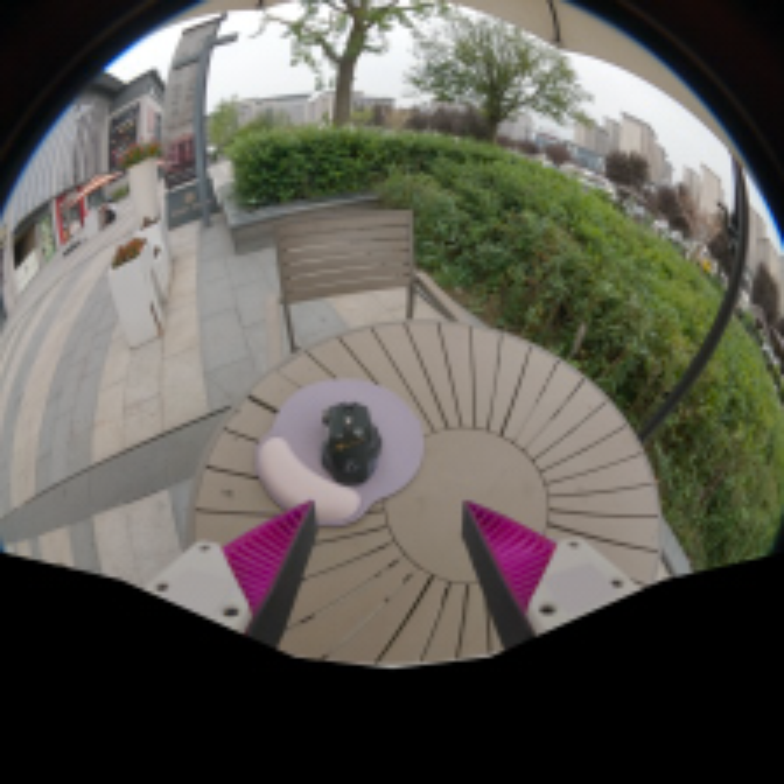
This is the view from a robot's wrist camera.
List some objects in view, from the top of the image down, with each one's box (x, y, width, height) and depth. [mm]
- wooden chair: [276, 210, 186, 144]; 961 mm
- white planter: [136, 220, 36, 81]; 2006 mm
- purple mouse pad: [256, 378, 168, 147]; 389 mm

